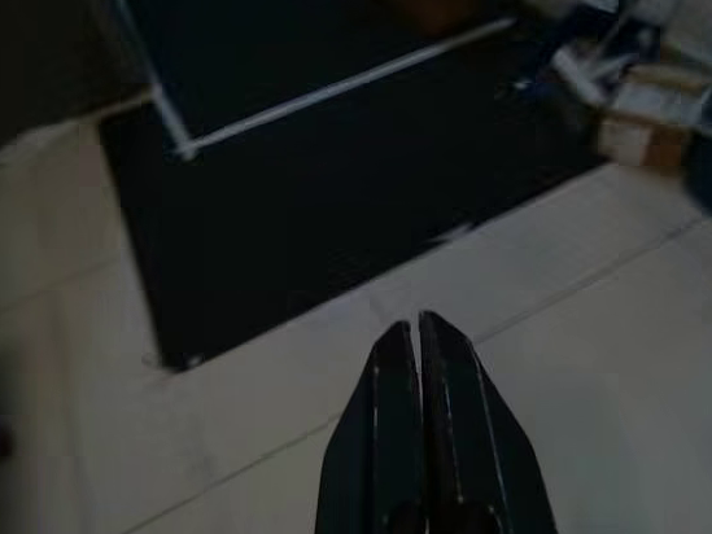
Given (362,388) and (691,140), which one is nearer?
(362,388)

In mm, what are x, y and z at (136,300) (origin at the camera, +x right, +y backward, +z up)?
(-415, -1028, -63)

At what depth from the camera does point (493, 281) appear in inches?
36.66

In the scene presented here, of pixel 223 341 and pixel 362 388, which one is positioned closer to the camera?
pixel 362 388

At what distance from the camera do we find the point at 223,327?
3.144 ft

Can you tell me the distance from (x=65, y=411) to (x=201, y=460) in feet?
0.88

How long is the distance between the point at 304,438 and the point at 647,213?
73.7 centimetres

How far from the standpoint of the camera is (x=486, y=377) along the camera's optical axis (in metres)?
0.08

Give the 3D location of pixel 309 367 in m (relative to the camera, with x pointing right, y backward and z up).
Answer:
(-0.076, -0.885, -0.166)

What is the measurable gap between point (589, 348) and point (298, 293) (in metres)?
0.50

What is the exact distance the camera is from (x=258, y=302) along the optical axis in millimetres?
979

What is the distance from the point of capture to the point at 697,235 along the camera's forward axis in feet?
3.04

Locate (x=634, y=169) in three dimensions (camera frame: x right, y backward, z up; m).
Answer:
(0.558, -1.047, 0.196)

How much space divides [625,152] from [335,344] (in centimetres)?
68.6

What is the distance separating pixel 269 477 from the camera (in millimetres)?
796

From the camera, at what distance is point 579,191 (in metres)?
1.03

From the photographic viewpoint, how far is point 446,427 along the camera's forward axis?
75 mm

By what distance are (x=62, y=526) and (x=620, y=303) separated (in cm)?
93.8

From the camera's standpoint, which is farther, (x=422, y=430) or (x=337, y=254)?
(x=337, y=254)

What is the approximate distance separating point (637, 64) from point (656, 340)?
594 millimetres

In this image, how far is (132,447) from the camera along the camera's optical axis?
0.86 m
